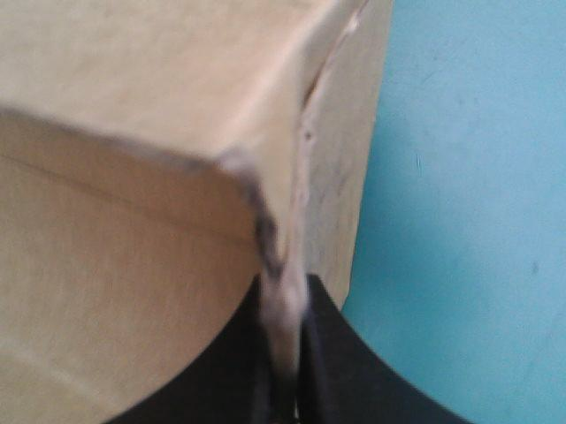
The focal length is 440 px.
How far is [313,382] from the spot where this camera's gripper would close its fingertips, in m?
0.049

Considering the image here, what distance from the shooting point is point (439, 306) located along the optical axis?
0.231m

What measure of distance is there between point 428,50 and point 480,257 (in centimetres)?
11.5

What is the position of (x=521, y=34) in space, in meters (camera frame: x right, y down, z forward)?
(0.125, -0.082, 0.231)

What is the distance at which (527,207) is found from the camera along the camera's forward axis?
0.223 m

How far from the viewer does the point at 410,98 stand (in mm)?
243

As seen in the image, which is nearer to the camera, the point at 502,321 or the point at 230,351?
the point at 230,351

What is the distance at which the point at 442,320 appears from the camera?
230 millimetres

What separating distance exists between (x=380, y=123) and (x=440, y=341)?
0.398ft

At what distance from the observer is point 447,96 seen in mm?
238

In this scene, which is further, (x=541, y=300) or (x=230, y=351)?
(x=541, y=300)

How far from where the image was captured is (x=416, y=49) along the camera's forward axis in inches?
9.66

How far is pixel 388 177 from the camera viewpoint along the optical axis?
0.795 feet

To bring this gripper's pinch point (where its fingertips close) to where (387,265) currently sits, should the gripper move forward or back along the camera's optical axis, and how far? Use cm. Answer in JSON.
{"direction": "forward", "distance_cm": 11.8}

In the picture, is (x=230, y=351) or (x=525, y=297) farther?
(x=525, y=297)

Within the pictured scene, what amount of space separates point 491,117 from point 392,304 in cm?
11.2

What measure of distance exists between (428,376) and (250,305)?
0.563ft

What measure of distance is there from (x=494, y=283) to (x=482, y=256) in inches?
0.58

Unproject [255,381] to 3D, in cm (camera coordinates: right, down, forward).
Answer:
(-0.4, 3.0, 7.0)

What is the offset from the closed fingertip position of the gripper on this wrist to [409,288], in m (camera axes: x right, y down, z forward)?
(0.067, 0.020, 0.114)

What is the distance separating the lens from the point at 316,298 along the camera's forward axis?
0.337 feet

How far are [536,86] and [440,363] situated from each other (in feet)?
0.498

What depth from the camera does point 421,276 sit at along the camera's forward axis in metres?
0.235

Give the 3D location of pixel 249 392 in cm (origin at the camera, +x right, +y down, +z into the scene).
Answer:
(-0.5, 3.1, 6.7)

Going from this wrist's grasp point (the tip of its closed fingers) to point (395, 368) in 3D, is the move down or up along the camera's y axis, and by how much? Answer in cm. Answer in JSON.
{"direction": "down", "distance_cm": 6.3}
